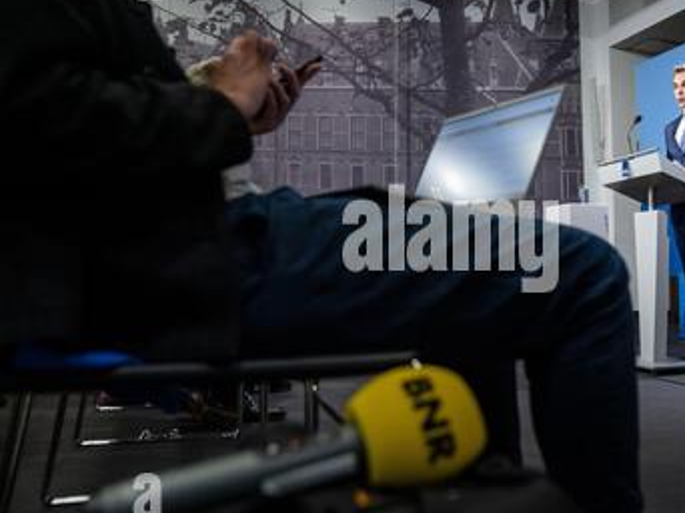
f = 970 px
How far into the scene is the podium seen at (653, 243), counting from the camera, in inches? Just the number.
195.4
